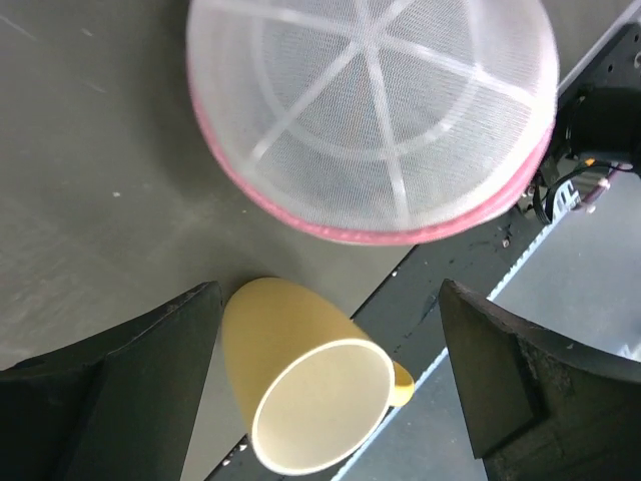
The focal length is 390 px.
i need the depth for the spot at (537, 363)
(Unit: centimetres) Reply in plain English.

About 8 centimeters.

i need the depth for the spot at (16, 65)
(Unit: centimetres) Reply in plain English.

About 18 centimeters.

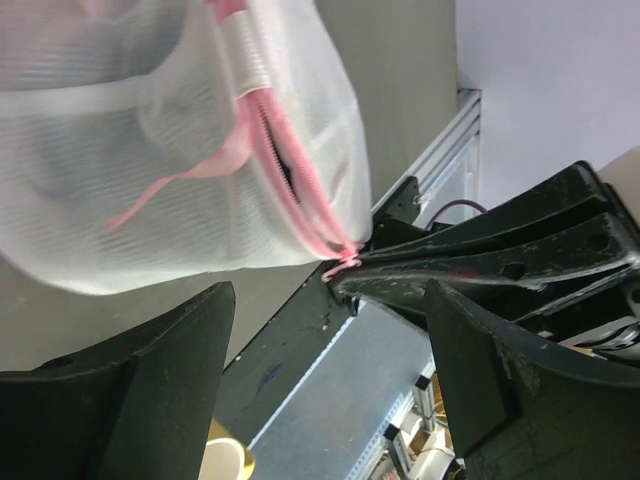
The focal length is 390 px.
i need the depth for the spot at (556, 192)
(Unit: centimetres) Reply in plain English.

About 17 centimeters.

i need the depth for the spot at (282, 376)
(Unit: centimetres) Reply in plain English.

About 45 centimeters.

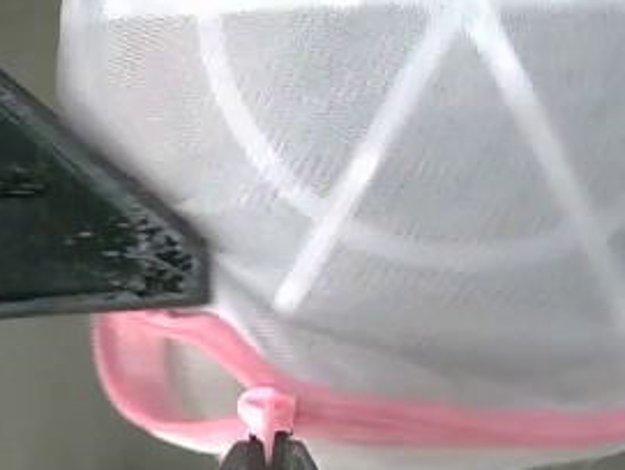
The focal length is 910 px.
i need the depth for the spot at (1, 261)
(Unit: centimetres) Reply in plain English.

About 16 centimeters.

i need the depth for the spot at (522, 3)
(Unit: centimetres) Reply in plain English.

About 15 centimeters.

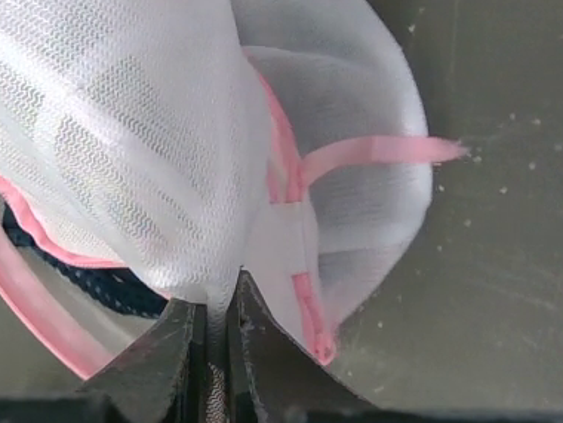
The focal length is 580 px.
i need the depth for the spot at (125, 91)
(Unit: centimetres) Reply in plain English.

About 11 centimeters.

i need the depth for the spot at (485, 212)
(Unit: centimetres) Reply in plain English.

About 27 centimeters.

